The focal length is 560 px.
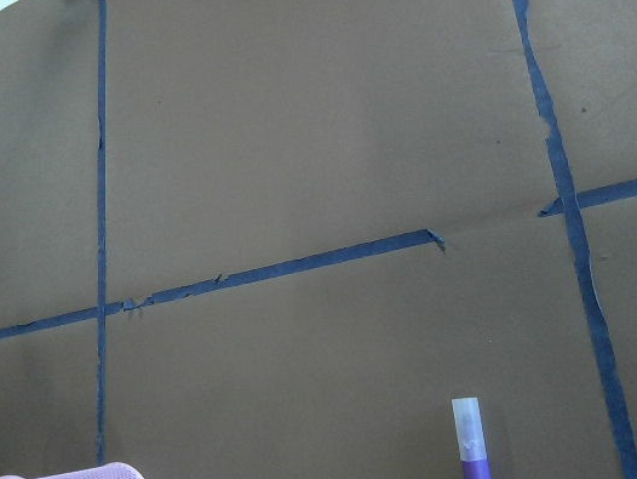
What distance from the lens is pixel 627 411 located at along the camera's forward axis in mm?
306

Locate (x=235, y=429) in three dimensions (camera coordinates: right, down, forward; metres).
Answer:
(-0.062, 0.141, 0.418)

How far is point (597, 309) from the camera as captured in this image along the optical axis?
0.324 m

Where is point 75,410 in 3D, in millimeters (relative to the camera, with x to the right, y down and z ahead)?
(-213, 150, 496)

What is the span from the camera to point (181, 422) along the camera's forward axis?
1.450ft

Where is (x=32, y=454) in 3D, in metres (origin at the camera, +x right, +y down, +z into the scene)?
(-0.258, 0.193, 0.510)

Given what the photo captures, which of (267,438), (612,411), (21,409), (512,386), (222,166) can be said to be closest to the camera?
(612,411)

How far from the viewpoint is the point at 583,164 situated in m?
0.344

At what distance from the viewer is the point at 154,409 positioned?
0.457 m

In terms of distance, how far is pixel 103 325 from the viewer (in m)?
0.502

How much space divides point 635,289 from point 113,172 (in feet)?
1.465

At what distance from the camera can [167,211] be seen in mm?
496

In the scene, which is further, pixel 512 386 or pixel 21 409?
pixel 21 409

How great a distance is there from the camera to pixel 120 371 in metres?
0.482

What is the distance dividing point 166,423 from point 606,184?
14.31 inches

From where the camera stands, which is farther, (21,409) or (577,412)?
(21,409)

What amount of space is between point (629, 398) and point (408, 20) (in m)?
0.299

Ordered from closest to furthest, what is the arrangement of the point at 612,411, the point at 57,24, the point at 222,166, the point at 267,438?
the point at 612,411 < the point at 267,438 < the point at 222,166 < the point at 57,24

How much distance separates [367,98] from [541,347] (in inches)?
8.56

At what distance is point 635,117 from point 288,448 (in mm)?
313

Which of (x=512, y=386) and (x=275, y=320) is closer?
(x=512, y=386)

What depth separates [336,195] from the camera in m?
0.421

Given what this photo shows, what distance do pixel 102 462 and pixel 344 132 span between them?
33.6 centimetres
